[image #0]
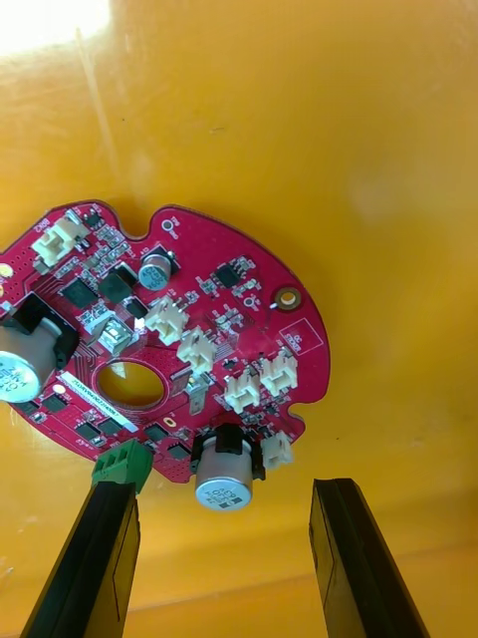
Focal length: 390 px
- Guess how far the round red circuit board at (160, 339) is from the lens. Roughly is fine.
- 89 mm
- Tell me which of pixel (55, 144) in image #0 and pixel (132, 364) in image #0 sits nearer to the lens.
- pixel (55, 144) in image #0
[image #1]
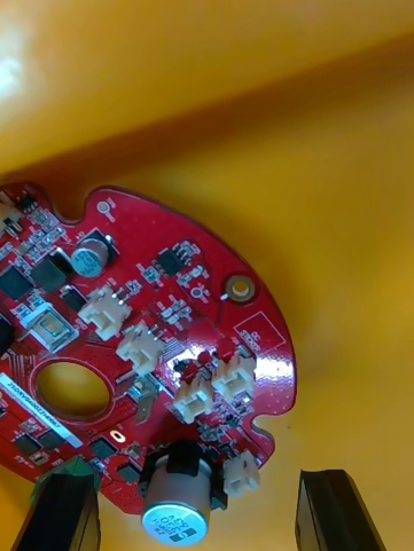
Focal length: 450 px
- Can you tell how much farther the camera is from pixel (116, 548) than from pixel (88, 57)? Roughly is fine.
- 54 mm
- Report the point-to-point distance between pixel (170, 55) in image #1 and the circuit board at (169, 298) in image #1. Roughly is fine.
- 49 mm
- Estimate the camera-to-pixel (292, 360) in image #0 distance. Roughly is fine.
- 98 mm
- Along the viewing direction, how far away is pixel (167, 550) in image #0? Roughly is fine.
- 158 mm
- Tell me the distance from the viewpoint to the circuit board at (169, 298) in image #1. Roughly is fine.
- 96 mm
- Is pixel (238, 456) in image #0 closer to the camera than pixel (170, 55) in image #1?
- no
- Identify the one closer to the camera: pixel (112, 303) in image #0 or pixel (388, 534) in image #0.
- pixel (112, 303) in image #0
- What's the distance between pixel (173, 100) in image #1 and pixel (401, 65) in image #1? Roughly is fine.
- 47 mm
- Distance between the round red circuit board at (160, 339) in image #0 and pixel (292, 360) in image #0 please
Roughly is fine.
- 33 mm
